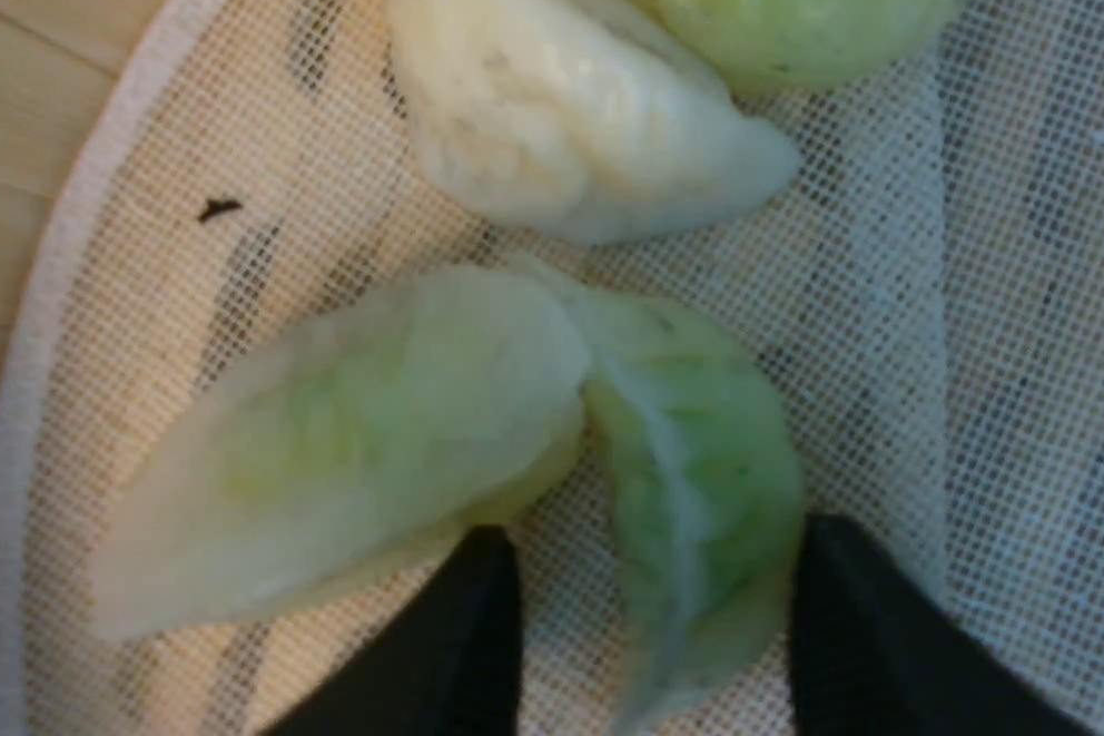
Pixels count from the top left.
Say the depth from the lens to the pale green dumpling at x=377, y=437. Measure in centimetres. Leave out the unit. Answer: 10.0
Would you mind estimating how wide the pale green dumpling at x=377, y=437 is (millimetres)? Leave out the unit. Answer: 28
